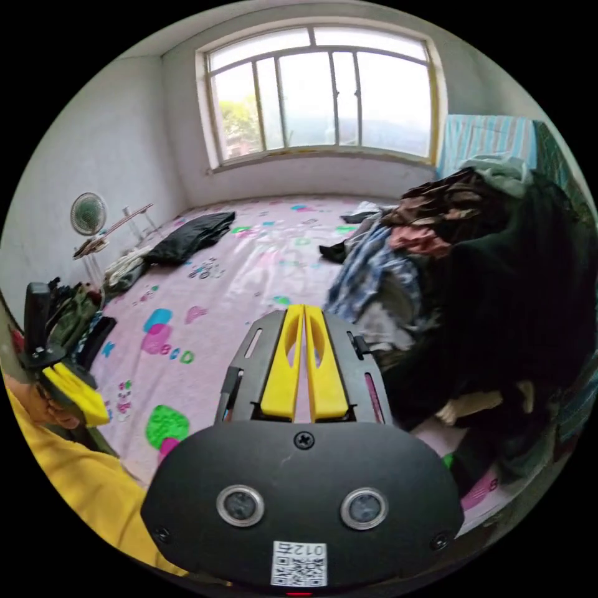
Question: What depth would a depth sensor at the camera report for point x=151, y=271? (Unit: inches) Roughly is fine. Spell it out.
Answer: thirty-three inches

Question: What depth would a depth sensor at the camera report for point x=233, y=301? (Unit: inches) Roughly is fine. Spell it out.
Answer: twenty-four inches

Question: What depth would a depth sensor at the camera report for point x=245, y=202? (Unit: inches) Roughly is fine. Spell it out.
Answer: sixty-five inches

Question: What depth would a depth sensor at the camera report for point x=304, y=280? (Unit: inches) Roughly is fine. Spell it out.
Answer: twenty-six inches

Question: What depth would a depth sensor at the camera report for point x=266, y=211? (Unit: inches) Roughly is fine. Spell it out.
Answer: fifty-two inches

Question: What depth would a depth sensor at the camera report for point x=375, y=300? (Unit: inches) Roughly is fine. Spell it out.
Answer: seventeen inches

